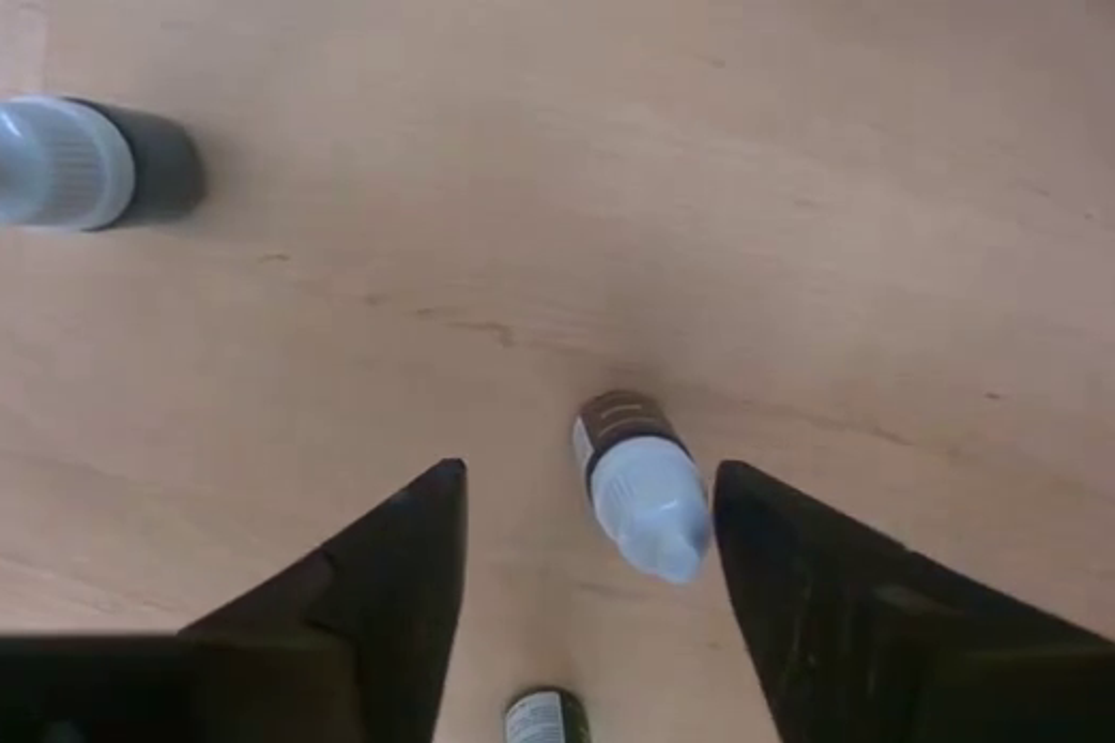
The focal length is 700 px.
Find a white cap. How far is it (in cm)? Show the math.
Location: (26, 159)
Edge pixels: (20, 99), (20, 223)
Size in pixels = 223 - 99 = 124 px
Actual size: about 1.5 cm
Depth = focal length * actual size / size in pixels = 700 * 1.5 / 124 = 8.5 cm
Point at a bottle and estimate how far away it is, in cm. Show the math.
Location: (645, 484)
Edge pixels: (594, 507), (696, 468)
Size in pixels = sqrt((696 - 594)^2 + (507 - 468)^2) = 109 px
Actual size: about 1.6 cm
Depth = focal length * actual size / size in pixels = 700 * 1.6 / 109 = 10.3 cm
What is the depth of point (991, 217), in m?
0.124
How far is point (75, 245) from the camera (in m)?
0.120
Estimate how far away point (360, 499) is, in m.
0.135
